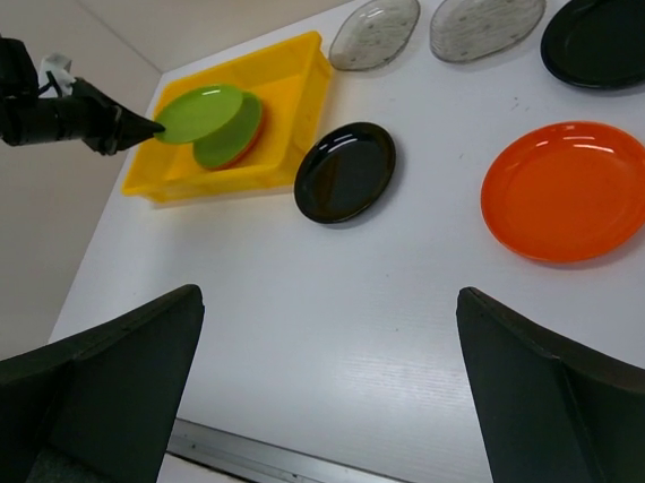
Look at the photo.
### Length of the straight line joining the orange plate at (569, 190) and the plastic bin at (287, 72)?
Looks like 50.2 centimetres.

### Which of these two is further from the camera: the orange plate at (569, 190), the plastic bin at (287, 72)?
The farther one is the plastic bin.

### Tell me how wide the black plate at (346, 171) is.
Around 14.9 centimetres, I'd say.

